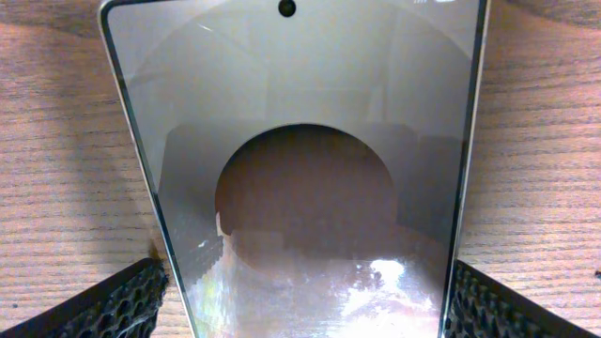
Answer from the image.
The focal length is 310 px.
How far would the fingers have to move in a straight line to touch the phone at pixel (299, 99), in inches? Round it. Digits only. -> 2
